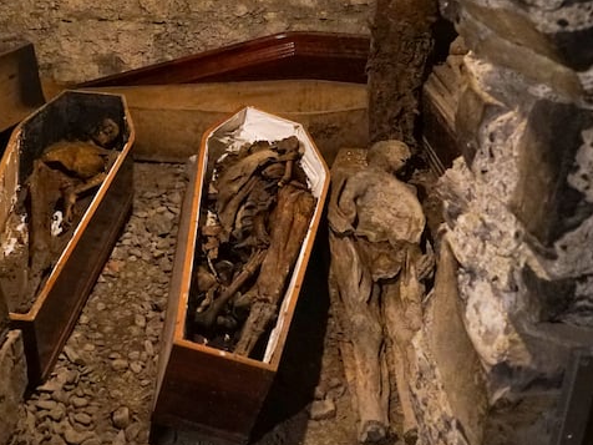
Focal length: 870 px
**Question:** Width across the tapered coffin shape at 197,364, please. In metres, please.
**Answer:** About 0.47 metres, judging by the image.

